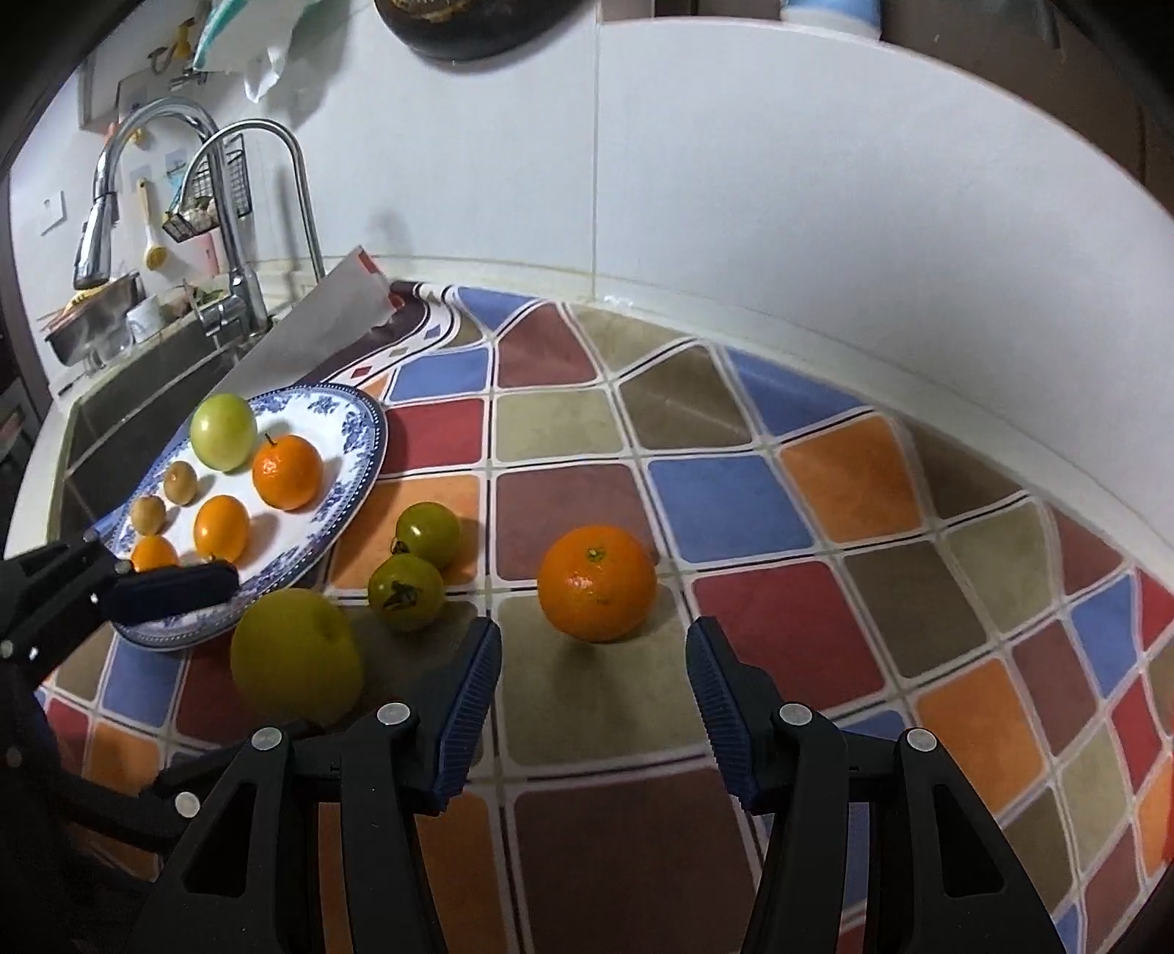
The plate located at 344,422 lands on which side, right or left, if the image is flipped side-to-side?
right
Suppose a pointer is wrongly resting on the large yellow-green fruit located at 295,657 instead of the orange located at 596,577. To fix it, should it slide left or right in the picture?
right
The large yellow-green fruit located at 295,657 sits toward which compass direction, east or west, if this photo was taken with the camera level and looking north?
west
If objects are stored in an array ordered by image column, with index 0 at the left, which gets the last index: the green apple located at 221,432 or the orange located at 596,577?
the orange
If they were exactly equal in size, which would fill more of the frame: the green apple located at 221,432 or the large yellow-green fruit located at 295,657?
the large yellow-green fruit
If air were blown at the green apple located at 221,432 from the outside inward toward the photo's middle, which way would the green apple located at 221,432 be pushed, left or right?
right
